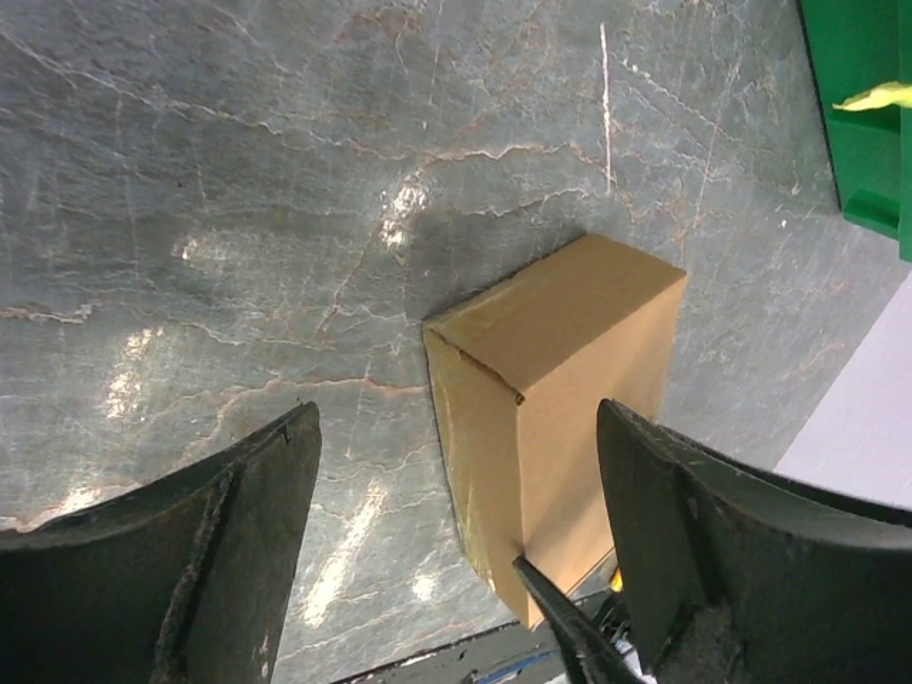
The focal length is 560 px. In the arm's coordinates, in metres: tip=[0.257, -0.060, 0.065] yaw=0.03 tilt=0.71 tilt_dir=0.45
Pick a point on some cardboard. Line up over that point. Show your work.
Cardboard: pixel (574, 334)
Going straight down, the gripper lands at: (346, 322)
Gap right in the image: about 0.065 m
Gap up in the image: about -0.008 m
Image right, in the arm's axes = (cos(yaw), sin(yaw)) = (cos(0.03), sin(0.03)) = (1.000, 0.030)
Image up, in the arm's axes = (-sin(yaw), cos(yaw)) = (-0.030, 1.000)
Move = gap right * image right + gap up * image up = 0.065 * (1.000, 0.030) + (-0.008) * (-0.030, 1.000) = (0.065, -0.006) m
Target = tip + move = (0.257, -0.060) + (0.065, -0.006) = (0.322, -0.066) m
Distance to move = sqrt(0.065^2 + (-0.006)^2) = 0.065 m
Already lined up (within 0.02 m)? 0.065 >= 0.02, so no
